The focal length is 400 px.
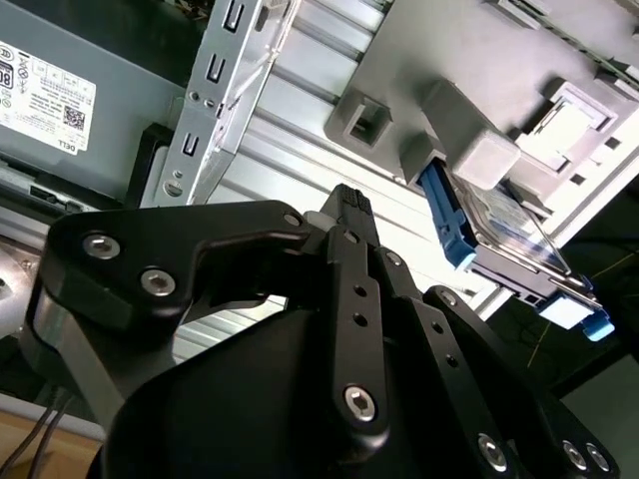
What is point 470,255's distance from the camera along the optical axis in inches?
8.71

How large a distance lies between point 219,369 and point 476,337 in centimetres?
7.3

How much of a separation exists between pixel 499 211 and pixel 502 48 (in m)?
0.128

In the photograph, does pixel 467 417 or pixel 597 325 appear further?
pixel 597 325

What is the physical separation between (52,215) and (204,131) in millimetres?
108

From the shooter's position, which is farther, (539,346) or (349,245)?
(539,346)

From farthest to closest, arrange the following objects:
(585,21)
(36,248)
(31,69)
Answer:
(36,248) > (585,21) > (31,69)

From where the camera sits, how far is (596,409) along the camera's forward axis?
1.603 m

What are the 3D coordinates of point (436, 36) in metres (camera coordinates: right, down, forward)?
(0.092, -0.155, 0.303)

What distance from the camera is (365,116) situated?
328 mm

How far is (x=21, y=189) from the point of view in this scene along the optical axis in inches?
8.25

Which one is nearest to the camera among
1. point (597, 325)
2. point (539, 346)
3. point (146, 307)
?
point (146, 307)

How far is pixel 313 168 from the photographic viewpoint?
0.376 meters

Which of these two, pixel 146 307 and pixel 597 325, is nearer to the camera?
pixel 146 307

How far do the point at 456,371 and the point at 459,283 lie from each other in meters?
0.383

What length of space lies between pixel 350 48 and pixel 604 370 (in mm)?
1869

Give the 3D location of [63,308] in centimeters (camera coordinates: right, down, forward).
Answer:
(-4.7, 1.3, 7.2)

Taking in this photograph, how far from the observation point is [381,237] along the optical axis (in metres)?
0.414

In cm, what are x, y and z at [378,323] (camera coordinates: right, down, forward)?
(1.3, 1.9, 8.7)

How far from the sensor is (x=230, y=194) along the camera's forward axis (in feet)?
1.300

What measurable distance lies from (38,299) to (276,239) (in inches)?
2.12

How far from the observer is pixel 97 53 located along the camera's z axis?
0.589 feet

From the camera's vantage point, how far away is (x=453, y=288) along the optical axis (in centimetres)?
44.6
